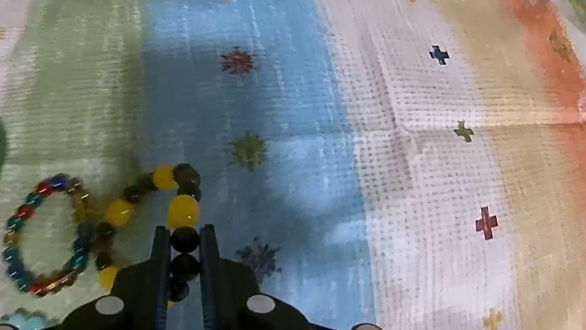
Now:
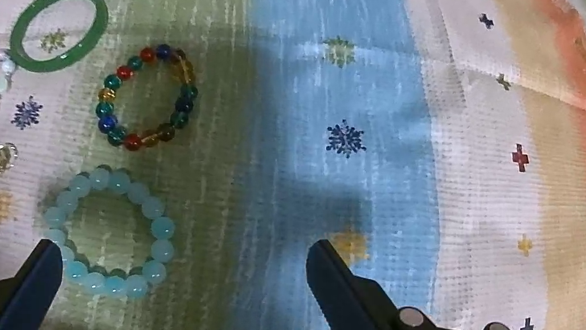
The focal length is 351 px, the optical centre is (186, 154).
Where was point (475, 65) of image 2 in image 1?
[427, 122]
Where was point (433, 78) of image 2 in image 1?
[370, 156]
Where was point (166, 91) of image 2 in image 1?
[66, 229]
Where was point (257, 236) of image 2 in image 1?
out of view
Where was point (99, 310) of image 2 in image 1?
out of view
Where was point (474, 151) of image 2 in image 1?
[424, 236]
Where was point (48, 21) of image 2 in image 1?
out of view
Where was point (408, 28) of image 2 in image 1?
[336, 96]
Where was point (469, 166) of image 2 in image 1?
[417, 256]
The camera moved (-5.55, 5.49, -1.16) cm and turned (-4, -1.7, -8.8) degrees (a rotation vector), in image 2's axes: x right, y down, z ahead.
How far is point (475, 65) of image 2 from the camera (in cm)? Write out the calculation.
Match in image 1: (427, 122)
Lens distortion: too large to triangulate
Depth by eye ~ 18.2 cm
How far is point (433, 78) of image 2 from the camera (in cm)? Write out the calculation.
Match in image 1: (370, 156)
Lens distortion: too large to triangulate
Depth by eye ~ 18.4 cm
